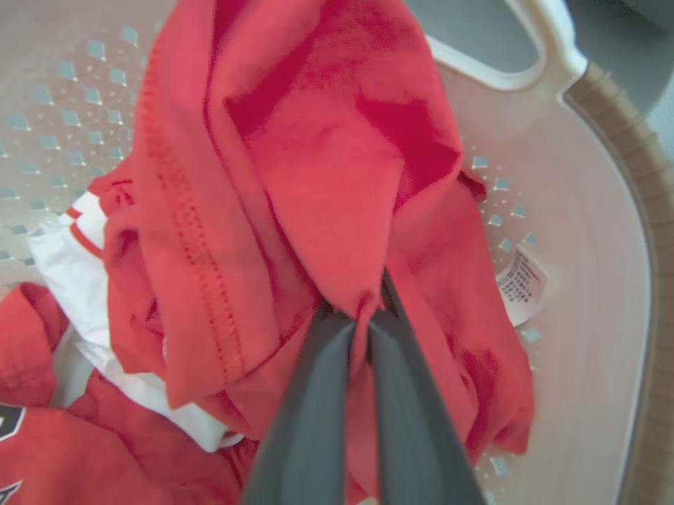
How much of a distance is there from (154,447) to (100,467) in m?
0.023

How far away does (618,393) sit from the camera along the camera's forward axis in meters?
0.086

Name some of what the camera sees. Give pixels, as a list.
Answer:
- plain red garment (313, 153)

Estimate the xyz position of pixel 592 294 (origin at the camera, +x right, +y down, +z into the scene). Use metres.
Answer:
(0.079, 0.013, 0.100)

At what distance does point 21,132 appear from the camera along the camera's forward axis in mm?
133

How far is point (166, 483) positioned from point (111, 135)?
0.523ft

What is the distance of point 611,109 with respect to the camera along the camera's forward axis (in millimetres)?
82

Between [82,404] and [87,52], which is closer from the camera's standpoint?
[87,52]

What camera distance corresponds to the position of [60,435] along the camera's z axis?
0.504ft

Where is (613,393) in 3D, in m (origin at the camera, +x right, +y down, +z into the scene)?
(0.076, 0.039, 0.088)

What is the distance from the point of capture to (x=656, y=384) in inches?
3.06

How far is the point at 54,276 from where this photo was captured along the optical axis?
15.8cm

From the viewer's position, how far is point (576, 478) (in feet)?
0.299

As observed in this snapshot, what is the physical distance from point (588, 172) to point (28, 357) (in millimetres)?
232

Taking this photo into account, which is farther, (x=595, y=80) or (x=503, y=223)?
(x=503, y=223)

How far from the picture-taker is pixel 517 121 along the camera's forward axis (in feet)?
0.343

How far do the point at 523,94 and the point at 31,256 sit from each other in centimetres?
21.2

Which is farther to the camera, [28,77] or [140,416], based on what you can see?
[140,416]
